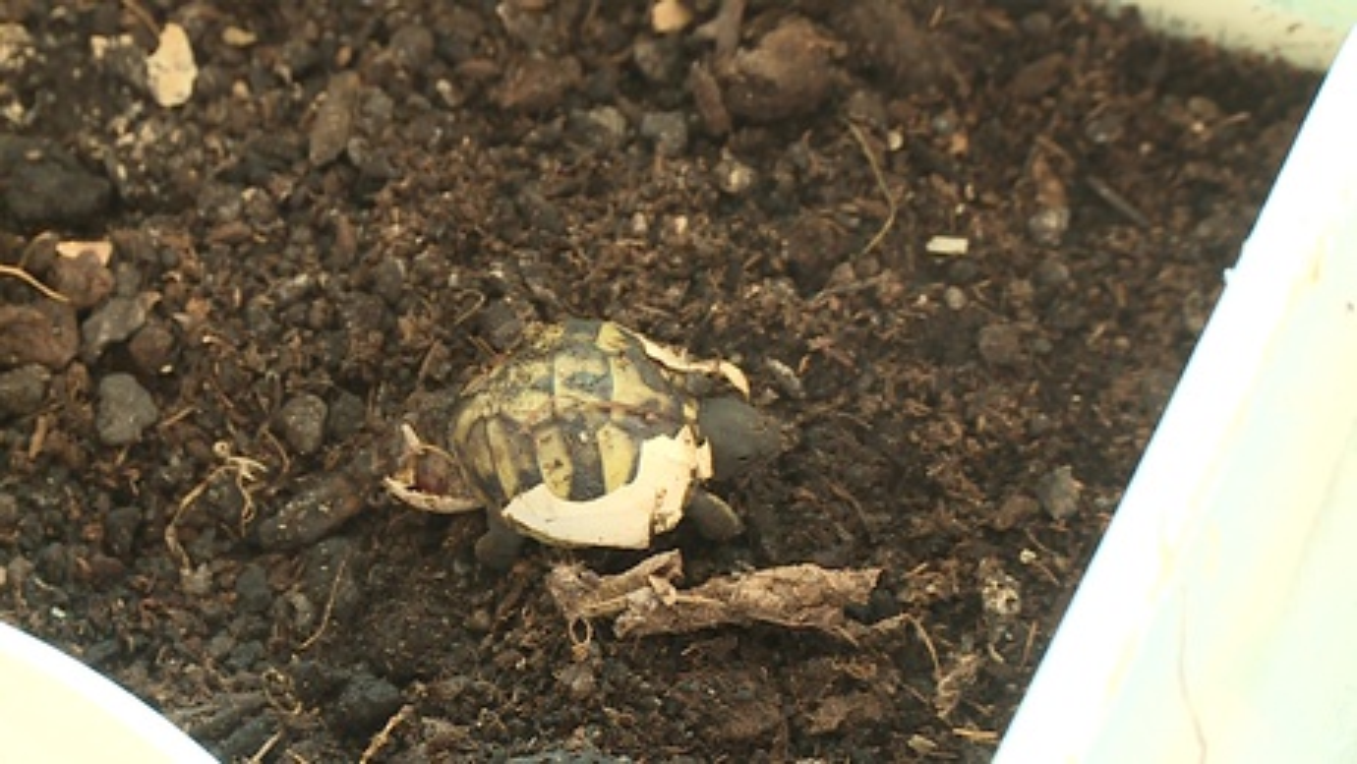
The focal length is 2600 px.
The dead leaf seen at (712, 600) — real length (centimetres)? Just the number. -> 3.9
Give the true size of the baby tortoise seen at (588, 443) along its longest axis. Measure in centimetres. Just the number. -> 4.9
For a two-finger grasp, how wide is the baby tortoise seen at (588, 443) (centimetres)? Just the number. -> 2.9
